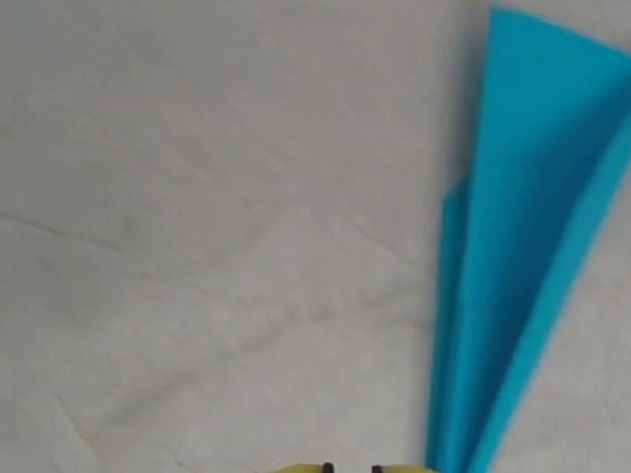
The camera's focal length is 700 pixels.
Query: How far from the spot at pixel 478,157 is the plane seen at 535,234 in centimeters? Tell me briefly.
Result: Somewhere around 3 centimetres.
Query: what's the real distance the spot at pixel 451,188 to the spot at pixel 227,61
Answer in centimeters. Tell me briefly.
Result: Somewhere around 8 centimetres.
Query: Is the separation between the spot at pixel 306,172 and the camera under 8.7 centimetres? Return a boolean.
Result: False
